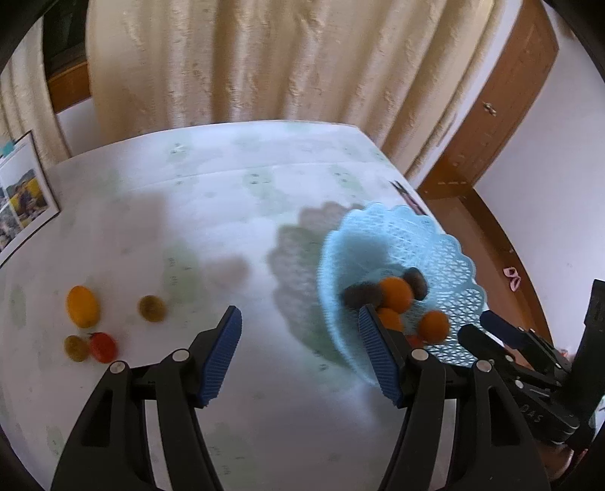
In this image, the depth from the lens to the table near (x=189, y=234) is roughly 238 millimeters.
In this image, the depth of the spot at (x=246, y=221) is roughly 264 millimeters.
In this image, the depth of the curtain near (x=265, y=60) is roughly 456 millimeters.
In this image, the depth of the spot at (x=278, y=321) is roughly 210 millimeters.
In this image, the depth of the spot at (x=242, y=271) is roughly 230 millimeters.
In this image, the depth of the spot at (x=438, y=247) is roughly 261 millimeters.
